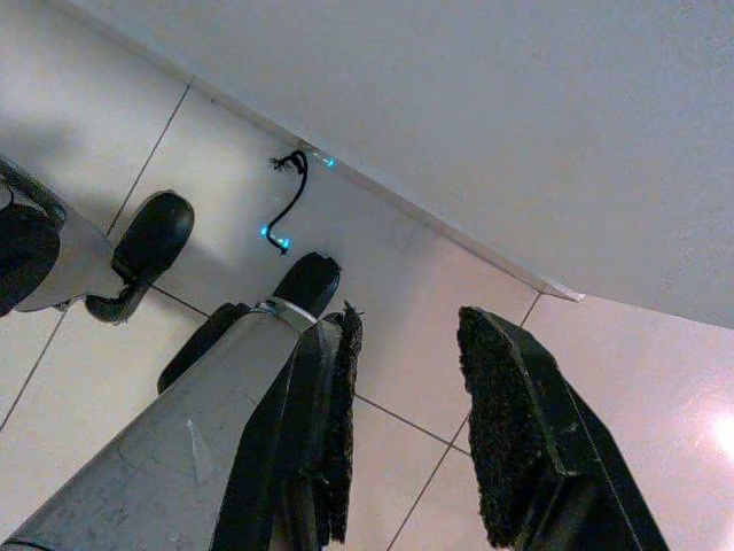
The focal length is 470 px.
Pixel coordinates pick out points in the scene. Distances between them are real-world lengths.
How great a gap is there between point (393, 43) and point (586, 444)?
8.90 inches

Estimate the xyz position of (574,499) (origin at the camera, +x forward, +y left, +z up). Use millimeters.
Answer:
(67, -30, -33)

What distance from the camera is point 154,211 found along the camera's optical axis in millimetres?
624

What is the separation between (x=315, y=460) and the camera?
0.07 metres

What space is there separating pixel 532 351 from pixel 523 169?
0.24 metres

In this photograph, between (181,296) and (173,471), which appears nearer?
(173,471)

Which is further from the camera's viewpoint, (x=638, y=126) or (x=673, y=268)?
(x=673, y=268)

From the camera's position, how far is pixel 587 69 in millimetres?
184

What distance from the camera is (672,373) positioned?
713mm

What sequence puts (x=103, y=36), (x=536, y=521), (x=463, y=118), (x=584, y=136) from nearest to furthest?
1. (x=536, y=521)
2. (x=584, y=136)
3. (x=463, y=118)
4. (x=103, y=36)

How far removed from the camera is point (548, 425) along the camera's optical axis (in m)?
0.07

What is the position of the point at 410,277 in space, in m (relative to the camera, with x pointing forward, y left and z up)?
(0.681, -0.062, -0.013)

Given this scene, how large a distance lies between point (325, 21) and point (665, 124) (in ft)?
0.60

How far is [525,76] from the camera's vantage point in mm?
210

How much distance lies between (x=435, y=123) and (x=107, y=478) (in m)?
0.27

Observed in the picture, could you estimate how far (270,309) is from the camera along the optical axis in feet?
0.91

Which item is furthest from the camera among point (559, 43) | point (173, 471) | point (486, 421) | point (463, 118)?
point (463, 118)

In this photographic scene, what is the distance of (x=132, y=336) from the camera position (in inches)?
25.98

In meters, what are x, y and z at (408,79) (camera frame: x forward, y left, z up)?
(0.271, -0.024, 0.110)

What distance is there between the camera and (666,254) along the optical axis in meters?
0.31

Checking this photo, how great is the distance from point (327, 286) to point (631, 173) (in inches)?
17.89

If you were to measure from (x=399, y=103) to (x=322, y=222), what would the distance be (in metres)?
0.37

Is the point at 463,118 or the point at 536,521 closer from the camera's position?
the point at 536,521
